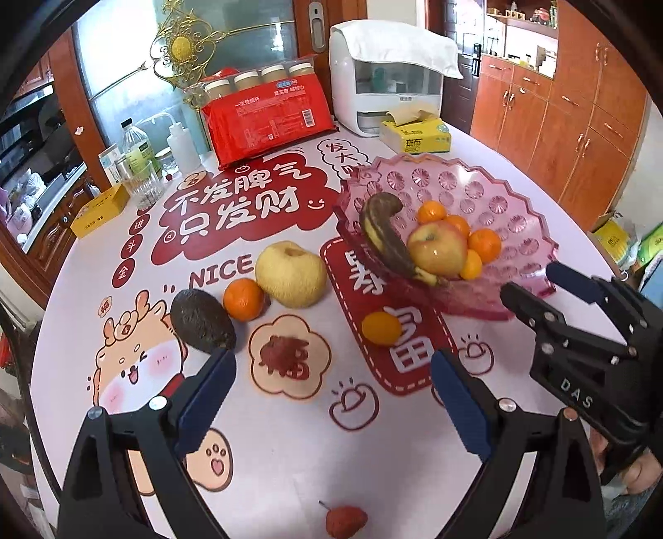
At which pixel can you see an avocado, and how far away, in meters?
(201, 319), 0.213 meters

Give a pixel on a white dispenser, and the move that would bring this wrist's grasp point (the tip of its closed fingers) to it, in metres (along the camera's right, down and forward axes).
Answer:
(390, 91), offset (0.135, -0.458, 0.309)

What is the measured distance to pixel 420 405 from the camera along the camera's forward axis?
0.656 feet

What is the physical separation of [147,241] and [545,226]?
2.012 ft

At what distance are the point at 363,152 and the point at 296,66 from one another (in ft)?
0.89

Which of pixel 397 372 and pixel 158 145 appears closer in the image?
pixel 397 372

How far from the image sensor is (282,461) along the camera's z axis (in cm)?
17.7

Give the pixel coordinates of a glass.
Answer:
(141, 165)

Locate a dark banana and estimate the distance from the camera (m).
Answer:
(381, 233), 0.233 m

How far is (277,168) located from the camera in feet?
1.52

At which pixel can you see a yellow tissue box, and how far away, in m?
[416, 134], 0.433 m

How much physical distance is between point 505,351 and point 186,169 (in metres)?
0.70

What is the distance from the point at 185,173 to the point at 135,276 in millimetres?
321

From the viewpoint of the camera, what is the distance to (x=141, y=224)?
405mm

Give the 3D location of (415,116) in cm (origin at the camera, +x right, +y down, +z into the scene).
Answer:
(18.5, -35.7, 44.7)

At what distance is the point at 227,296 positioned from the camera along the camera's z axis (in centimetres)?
24.3

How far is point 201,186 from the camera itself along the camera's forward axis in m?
0.46

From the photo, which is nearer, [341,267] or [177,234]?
[341,267]

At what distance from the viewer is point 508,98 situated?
3.836ft

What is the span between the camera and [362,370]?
0.23 meters

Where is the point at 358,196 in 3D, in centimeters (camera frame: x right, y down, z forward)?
(3.4, -10.1, 29.1)

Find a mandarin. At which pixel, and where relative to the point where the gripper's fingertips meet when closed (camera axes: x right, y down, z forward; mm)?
[243, 298], offset (-85, -18, 110)

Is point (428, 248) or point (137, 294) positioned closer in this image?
point (428, 248)
